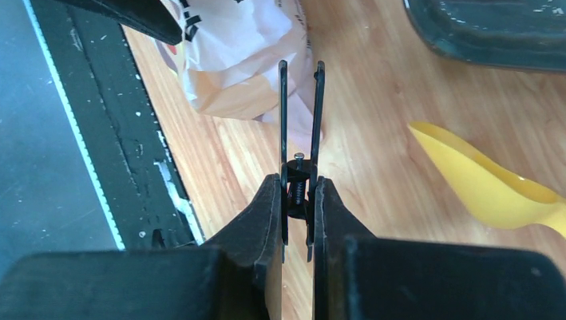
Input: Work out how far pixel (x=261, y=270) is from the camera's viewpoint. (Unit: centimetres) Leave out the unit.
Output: 6.7
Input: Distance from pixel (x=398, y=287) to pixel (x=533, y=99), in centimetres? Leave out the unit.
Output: 31.2
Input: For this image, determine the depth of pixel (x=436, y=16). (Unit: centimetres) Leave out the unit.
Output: 22.3
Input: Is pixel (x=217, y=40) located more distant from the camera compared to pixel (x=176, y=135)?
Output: No.
